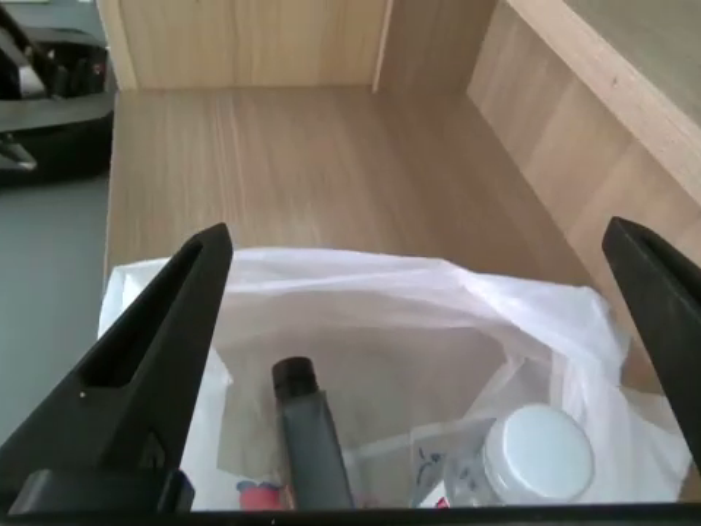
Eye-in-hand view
What's the camera's distance to point column 272, row 421 in cm? Return JSON.
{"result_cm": 38}
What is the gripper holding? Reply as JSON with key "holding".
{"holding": null}
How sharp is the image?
Somewhat soft and grainy.
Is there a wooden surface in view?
Yes, there is.
Which is further into the scene, the bottle seen at column 541, row 450 or the spot seen at column 351, row 292? Return JSON.
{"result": "spot seen at column 351, row 292"}
